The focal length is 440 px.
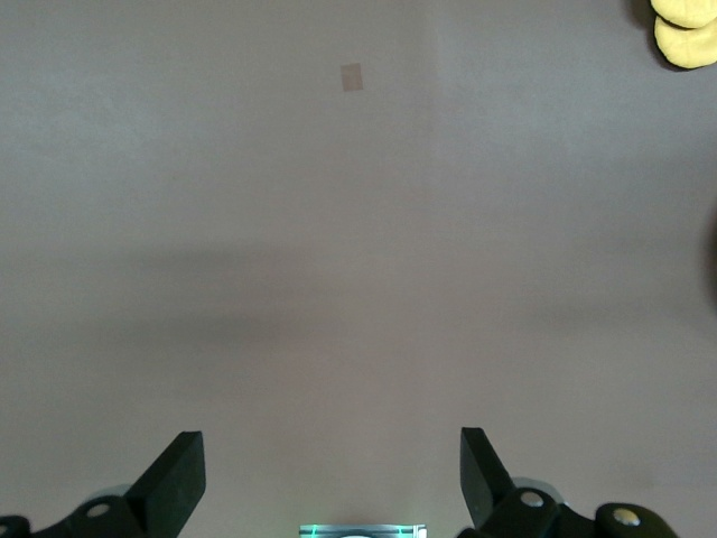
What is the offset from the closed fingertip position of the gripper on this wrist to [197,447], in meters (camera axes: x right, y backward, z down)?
(-0.045, 0.018, -0.003)

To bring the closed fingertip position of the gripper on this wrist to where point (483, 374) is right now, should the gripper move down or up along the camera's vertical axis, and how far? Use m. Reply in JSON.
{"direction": "down", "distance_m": 0.078}

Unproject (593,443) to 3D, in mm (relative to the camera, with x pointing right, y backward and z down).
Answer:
(336, -626, 246)

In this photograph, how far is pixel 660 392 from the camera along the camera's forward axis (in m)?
0.607

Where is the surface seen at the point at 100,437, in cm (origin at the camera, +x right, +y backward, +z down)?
(-38.4, -63.0, 24.0)

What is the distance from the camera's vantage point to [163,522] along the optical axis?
0.120m

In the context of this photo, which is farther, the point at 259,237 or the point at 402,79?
the point at 259,237

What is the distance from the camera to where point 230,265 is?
22.43 inches

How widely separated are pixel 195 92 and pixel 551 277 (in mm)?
506

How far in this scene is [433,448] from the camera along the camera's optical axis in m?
0.630

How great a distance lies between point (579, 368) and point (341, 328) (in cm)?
33.6

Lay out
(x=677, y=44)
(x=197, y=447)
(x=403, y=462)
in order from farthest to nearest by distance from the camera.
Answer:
(x=403, y=462)
(x=677, y=44)
(x=197, y=447)

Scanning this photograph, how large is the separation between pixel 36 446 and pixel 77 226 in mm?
342

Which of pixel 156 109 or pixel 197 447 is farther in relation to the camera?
pixel 156 109

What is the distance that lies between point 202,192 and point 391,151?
0.244m

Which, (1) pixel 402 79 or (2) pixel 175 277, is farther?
(2) pixel 175 277

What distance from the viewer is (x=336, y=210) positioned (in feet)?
1.809

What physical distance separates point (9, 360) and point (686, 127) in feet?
3.090

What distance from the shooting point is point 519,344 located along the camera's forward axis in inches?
23.31

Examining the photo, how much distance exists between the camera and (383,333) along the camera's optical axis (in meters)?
0.589

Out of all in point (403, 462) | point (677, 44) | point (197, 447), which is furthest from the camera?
point (403, 462)

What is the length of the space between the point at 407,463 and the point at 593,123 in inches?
20.54

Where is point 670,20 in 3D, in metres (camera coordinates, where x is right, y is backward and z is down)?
(0.347, -0.486, -0.285)

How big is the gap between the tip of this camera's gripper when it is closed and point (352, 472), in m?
0.530

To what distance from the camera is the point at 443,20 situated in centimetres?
50.1

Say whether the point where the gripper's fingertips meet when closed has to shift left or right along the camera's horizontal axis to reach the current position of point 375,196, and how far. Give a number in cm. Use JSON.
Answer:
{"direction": "right", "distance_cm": 2.8}

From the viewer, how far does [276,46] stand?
1.669 ft
